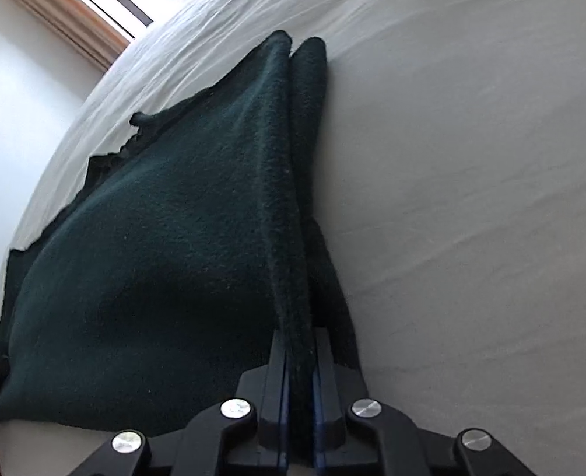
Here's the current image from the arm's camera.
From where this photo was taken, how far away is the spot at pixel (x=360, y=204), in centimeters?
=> 14.0
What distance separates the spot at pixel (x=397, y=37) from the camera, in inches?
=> 7.2
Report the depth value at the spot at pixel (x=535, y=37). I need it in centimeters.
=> 12.5
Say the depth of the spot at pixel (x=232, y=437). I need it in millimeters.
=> 72
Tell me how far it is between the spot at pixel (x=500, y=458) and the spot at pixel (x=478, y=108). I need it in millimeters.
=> 128
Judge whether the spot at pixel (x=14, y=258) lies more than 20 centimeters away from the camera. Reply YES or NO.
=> YES.
